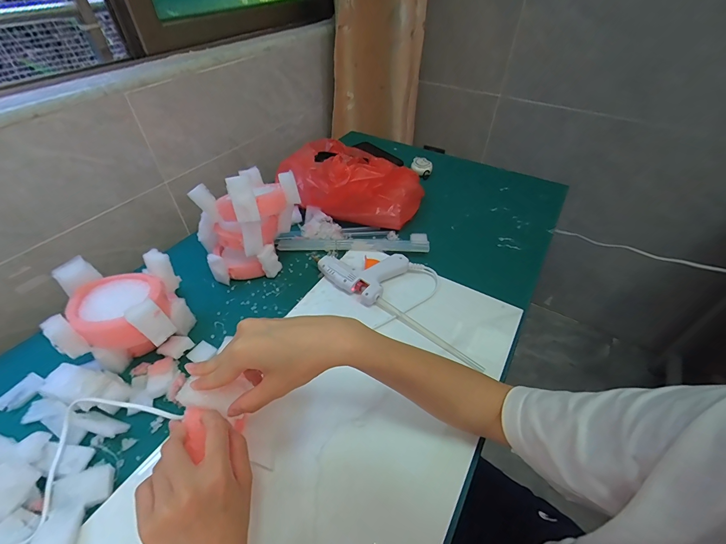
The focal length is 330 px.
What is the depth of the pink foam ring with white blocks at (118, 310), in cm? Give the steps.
Edges: (41, 323), (195, 323)
Real size ≈ 19.9 cm
Size in the image = 195 − 41 = 154 px
Depth = focal length × real size ÷ size in the image = 330 × 19.9 ÷ 154 = 42.6 cm
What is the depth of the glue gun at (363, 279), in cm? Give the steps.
Edges: (318, 267), (409, 266)
Real size ≈ 15.1 cm
Size in the image = √((409 − 318)² + (267 − 266)²) = 91 px
Depth = focal length × real size ÷ size in the image = 330 × 15.1 ÷ 91 = 54.8 cm
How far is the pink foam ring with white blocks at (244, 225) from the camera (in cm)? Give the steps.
Edges: (246, 169), (246, 280)
Real size ≈ 17.4 cm
Size in the image = 280 − 169 = 111 px
Depth = focal length × real size ÷ size in the image = 330 × 17.4 ÷ 111 = 51.7 cm
